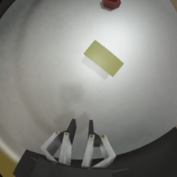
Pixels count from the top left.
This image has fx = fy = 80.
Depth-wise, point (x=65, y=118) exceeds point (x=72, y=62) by five centimetres.
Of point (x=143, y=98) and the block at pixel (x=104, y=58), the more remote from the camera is point (x=143, y=98).
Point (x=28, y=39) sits fourteen centimetres from the camera.
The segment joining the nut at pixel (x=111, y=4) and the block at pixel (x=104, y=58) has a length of thirteen centimetres.
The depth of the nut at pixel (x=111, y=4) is nine centimetres.
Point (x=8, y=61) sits seventeen centimetres from the camera.
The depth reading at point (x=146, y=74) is fifteen centimetres.
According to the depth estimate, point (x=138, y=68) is fifteen centimetres from the camera.
